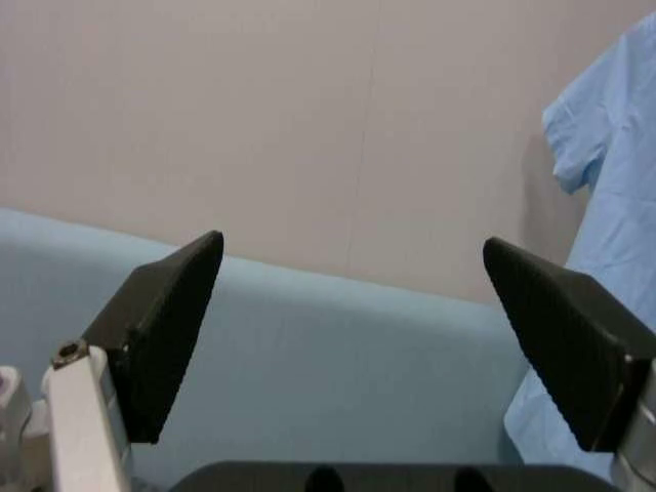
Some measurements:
Checking: how far is point (265, 96) from my camera right now?
a: 73.3 cm
b: 149.2 cm
Answer: a
Tell me the distance from the viewpoint to point (406, 199).
a: 78.5 cm
b: 40.4 cm
Answer: a
distance from camera to point (407, 402)?
a: 78.4 cm
b: 51.1 cm
Answer: a
